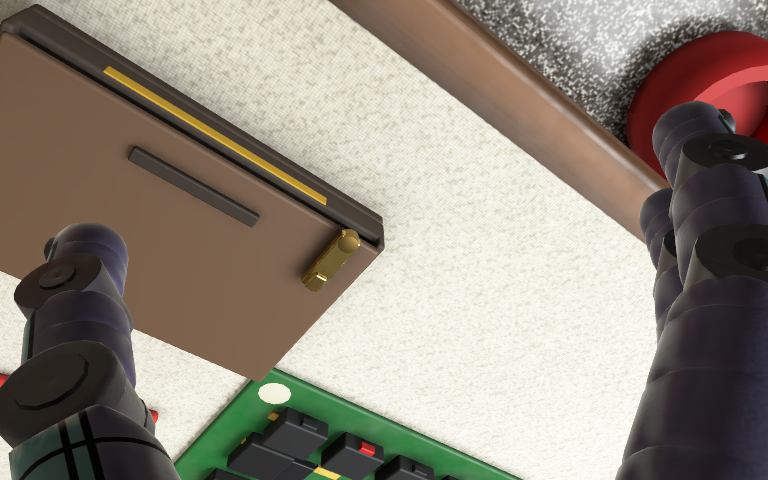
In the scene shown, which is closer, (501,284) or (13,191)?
(13,191)

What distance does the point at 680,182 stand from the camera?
0.075m

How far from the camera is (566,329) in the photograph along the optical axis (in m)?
0.587

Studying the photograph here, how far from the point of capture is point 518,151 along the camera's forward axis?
463mm

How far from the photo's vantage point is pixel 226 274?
46.3 centimetres

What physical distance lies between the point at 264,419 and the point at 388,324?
197 mm

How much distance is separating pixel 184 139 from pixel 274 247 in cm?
10.8

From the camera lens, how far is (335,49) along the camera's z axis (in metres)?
0.409

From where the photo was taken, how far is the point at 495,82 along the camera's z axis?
1.416ft

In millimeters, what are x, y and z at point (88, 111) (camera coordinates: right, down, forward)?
(-198, -86, 379)

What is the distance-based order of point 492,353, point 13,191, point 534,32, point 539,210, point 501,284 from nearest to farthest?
point 13,191
point 539,210
point 501,284
point 492,353
point 534,32

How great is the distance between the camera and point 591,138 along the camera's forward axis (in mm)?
463

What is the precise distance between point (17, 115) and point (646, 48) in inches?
45.60

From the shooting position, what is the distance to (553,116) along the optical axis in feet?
1.476

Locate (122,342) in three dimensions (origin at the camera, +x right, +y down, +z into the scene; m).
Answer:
(-0.034, 0.014, 0.074)

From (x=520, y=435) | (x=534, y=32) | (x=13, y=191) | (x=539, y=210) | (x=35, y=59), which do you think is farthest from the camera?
(x=534, y=32)

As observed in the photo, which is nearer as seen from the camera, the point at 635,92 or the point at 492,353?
the point at 492,353

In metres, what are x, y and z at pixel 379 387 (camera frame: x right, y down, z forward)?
(-0.005, 0.165, 0.631)

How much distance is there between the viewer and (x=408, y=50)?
415 mm

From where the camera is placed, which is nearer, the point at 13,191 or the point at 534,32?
the point at 13,191

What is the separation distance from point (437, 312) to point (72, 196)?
13.30 inches

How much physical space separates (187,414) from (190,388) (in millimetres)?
47

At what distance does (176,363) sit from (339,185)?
0.281 metres
